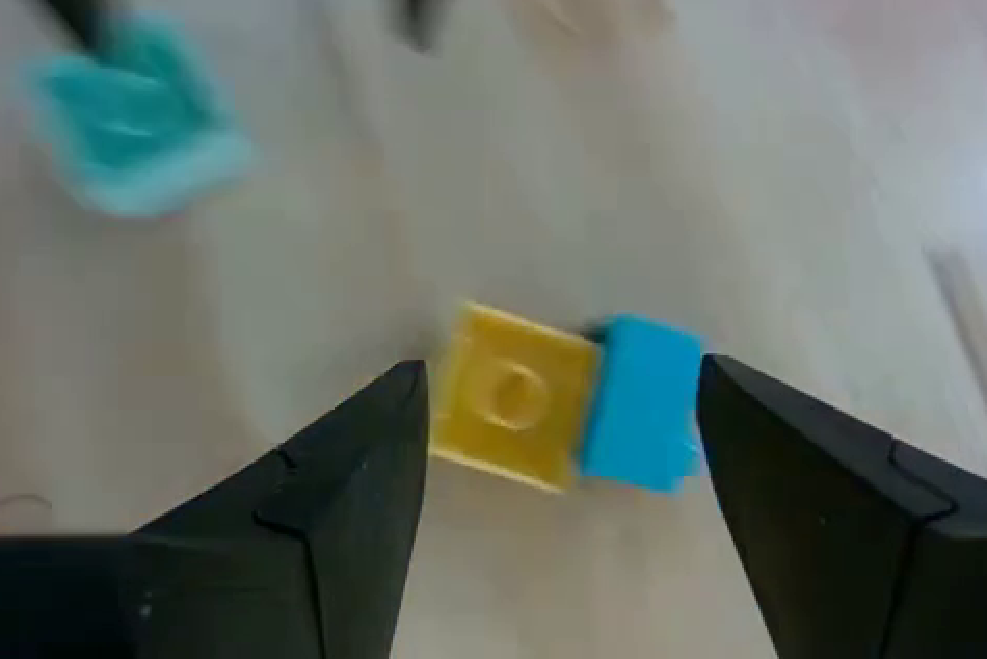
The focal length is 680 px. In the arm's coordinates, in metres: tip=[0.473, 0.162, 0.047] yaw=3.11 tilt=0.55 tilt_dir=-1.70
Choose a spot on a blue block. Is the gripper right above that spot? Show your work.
Blue block: pixel (643, 404)
Going straight down, the gripper lands at: (556, 402)
Error right in the image ~ 0.016 m
Error up in the image ~ 0.000 m
Image right, in the arm's axes = (cos(yaw), sin(yaw)) = (cos(3.11), sin(3.11)) = (-1.000, 0.032)
Image up, in the arm's axes = (-sin(yaw), cos(yaw)) = (-0.032, -1.000)
Move = error right * image right + error up * image up = 0.016 * (-1.000, 0.032) + 0.000 * (-0.032, -1.000) = (-0.016, 0.001) m
Target = tip + move = (0.473, 0.162) + (-0.016, 0.001) = (0.457, 0.163) m
Length of the move = sqrt((-0.016)**2 + 0.001**2) = 0.016 m
Lined up (within 0.02 m)? 0.016 < 0.02, so yes
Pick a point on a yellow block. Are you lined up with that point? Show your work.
Yellow block: pixel (516, 393)
Going straight down, the gripper lands at: (556, 402)
Error right in the image ~ -0.008 m
Error up in the image ~ 0.002 m
Image right, in the arm's axes = (cos(yaw), sin(yaw)) = (cos(3.11), sin(3.11)) = (-1.000, 0.032)
Image up, in the arm's axes = (-sin(yaw), cos(yaw)) = (-0.032, -1.000)
Move = error right * image right + error up * image up = -0.008 * (-1.000, 0.032) + 0.002 * (-0.032, -1.000) = (0.008, -0.002) m
Target = tip + move = (0.473, 0.162) + (0.008, -0.002) = (0.481, 0.160) m
Length of the move = sqrt(0.008**2 + (-0.002)**2) = 0.008 m
Lined up (within 0.02 m)? 0.008 < 0.02, so yes
